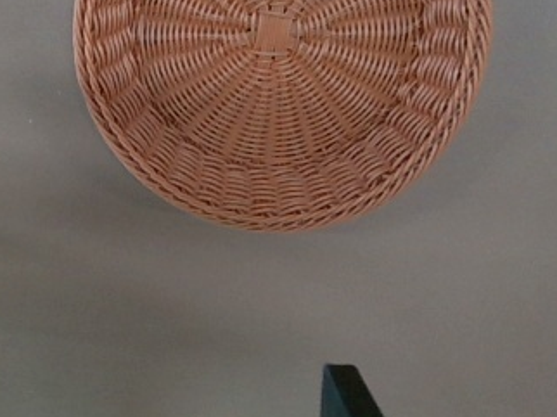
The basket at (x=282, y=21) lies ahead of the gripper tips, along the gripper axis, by 14.4 in.
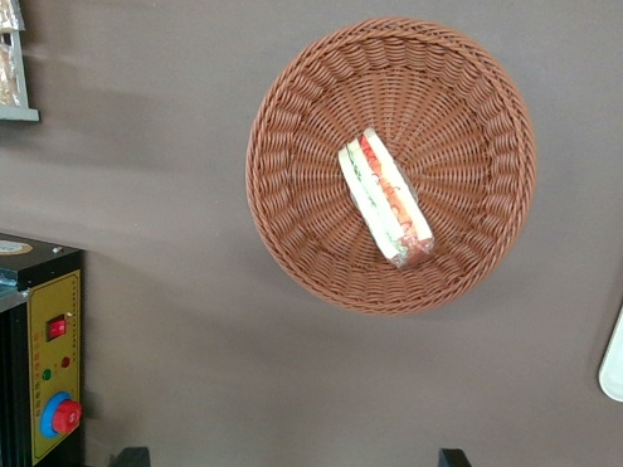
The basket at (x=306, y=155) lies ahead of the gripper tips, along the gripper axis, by 16.1 in.
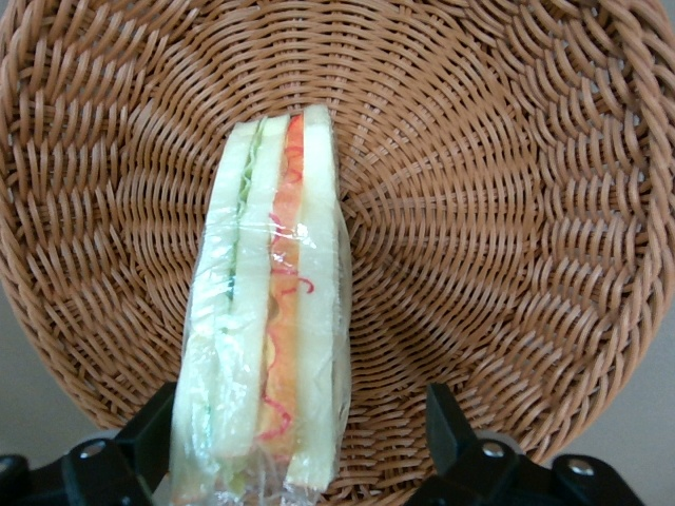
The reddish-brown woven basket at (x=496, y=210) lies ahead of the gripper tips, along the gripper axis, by 1.9 in.
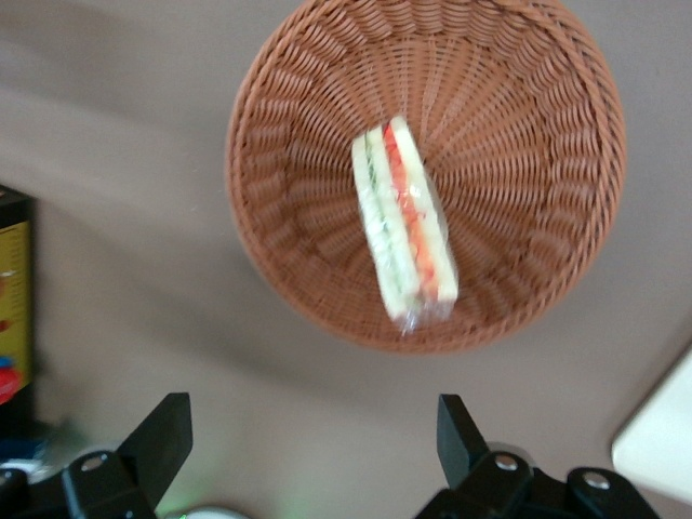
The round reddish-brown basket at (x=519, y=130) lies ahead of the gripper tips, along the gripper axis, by 7.3 in.
